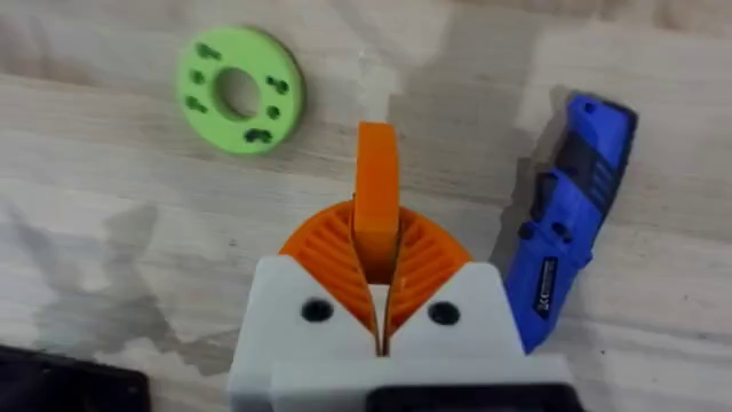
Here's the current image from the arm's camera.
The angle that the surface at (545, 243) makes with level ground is 15 deg.
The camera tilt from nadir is 23 deg.
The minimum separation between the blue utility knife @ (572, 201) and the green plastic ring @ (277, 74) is 0.175 m.
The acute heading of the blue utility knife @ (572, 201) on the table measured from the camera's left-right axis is 78 deg.
